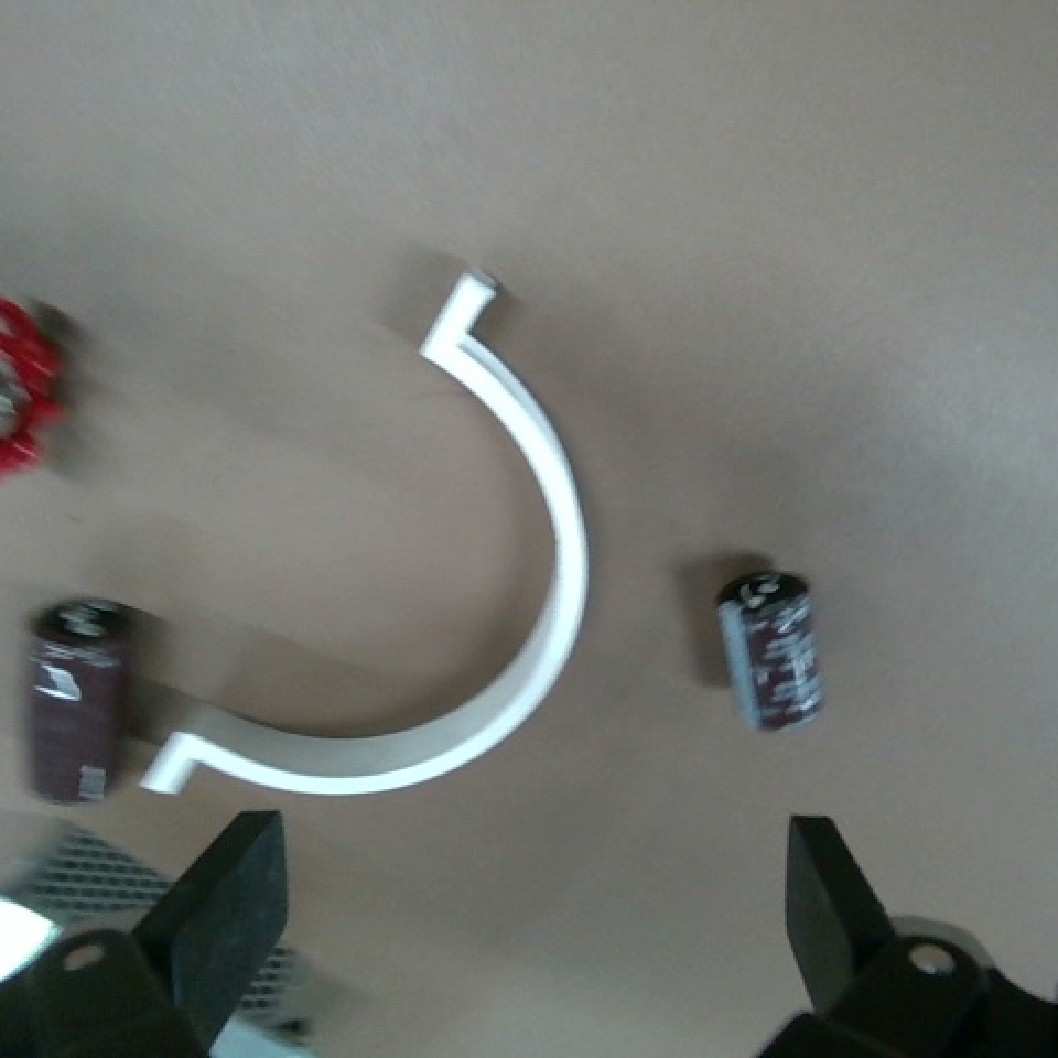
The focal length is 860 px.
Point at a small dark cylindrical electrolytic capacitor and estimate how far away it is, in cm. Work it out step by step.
Position in the image: (765, 607)
Endpoints: (759, 573), (782, 728)
Size in pixels = √((782 − 759)² + (728 − 573)²) = 157 px
Actual size ≈ 5.2 cm
Distance = focal length × actual size ÷ size in pixels = 860 × 5.2 ÷ 157 = 28.5 cm
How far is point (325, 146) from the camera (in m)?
0.237
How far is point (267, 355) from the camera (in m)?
0.256
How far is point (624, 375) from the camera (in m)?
0.266
